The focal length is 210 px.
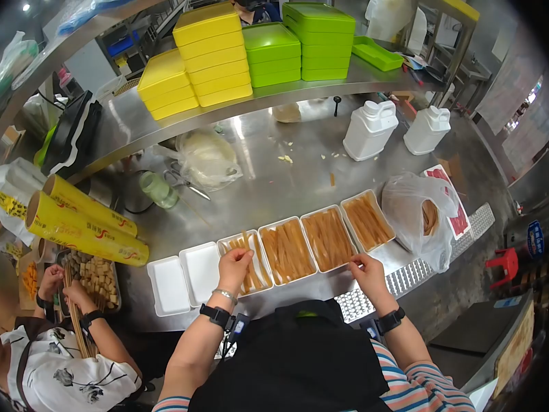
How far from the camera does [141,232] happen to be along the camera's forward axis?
61.5 cm

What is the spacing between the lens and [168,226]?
1.983 ft

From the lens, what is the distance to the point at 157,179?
0.522 meters

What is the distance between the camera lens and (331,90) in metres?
0.470

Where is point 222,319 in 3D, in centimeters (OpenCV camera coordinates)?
(-9.9, 22.4, 36.2)

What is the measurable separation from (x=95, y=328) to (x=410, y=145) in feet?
3.654

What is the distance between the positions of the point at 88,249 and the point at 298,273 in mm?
537

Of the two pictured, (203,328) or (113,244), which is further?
(113,244)

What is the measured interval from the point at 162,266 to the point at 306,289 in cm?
41.5

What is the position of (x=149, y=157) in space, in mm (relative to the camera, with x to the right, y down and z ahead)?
(-492, -191, 713)

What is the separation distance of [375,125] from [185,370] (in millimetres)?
718

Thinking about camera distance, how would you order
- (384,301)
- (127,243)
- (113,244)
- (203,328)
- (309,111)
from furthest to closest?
(309,111) → (127,243) → (113,244) → (384,301) → (203,328)

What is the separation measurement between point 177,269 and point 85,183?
432mm

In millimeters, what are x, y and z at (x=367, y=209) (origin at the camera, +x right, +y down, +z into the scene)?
(278, 10, 592)

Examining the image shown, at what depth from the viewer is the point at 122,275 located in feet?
1.778

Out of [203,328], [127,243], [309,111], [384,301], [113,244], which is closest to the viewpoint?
[203,328]

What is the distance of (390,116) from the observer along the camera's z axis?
51.9cm

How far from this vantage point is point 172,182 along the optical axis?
2.167ft

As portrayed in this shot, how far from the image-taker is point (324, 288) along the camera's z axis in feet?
1.744

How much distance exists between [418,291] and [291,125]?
1349 mm

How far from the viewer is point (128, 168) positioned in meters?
0.709

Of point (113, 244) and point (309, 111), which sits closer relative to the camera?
point (113, 244)
